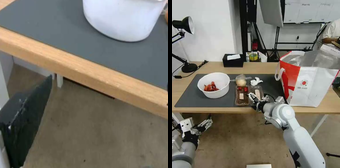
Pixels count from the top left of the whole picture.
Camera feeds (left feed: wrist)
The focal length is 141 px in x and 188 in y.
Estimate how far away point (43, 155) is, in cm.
91.9
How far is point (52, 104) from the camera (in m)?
1.140
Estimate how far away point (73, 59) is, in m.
0.268
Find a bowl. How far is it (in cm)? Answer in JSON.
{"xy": [125, 7], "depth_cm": 26.4}
